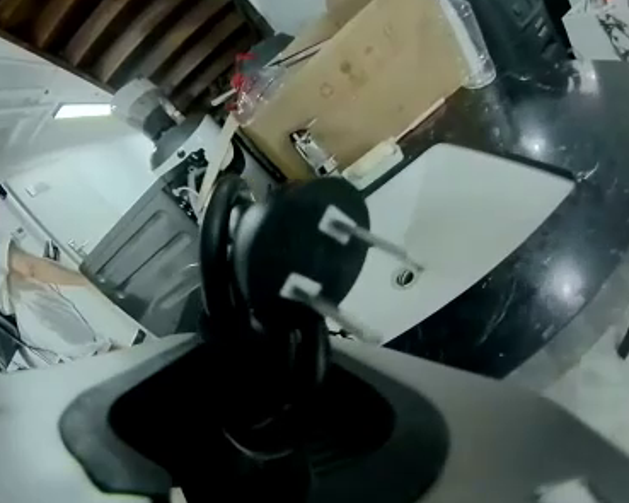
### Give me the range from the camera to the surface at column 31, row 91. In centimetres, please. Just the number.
109.8

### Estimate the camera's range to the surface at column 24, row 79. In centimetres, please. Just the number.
94.0

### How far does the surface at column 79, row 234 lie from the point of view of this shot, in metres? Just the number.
1.872

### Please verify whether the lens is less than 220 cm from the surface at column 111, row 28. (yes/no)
yes

